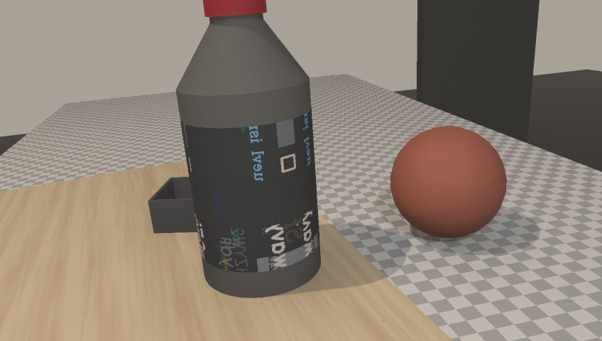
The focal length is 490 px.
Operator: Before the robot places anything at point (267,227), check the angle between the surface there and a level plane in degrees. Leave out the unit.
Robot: 90
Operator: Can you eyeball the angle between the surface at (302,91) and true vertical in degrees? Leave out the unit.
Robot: 0
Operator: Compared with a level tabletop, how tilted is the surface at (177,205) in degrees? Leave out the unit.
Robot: 90
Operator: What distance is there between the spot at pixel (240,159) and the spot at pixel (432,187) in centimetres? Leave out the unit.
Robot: 11
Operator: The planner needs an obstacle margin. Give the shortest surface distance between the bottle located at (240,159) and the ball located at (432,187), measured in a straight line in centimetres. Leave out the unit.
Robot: 5
